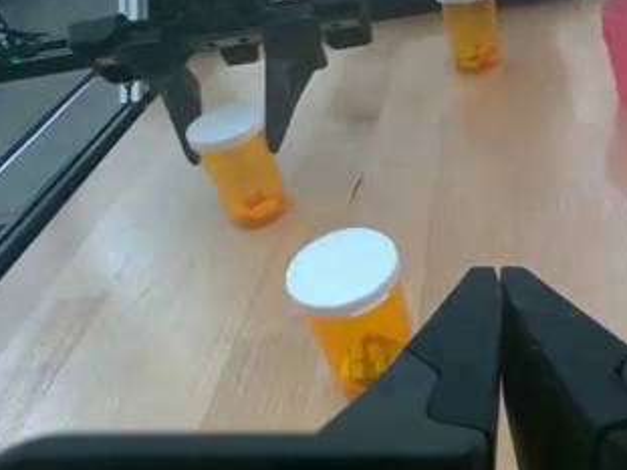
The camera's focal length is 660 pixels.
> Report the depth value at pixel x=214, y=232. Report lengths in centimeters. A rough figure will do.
It's 43cm away.
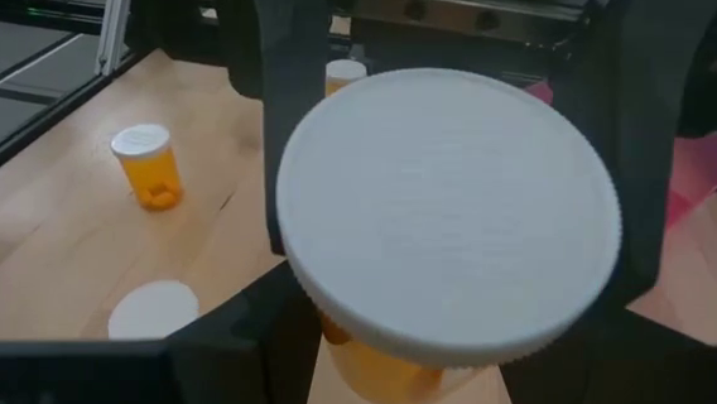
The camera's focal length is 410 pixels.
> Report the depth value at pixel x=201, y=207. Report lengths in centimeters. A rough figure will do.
It's 37cm away.
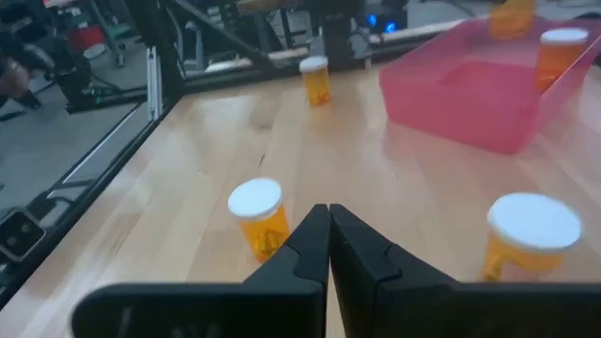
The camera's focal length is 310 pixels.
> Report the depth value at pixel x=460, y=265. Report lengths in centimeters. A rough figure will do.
It's 24cm away.
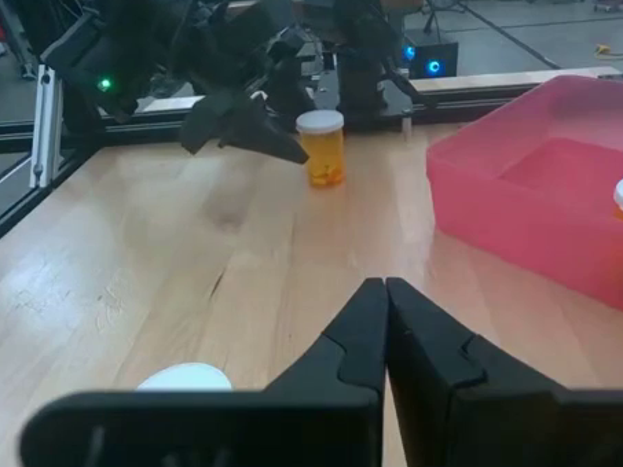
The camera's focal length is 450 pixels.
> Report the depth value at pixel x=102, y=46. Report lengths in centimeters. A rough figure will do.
It's 38cm away.
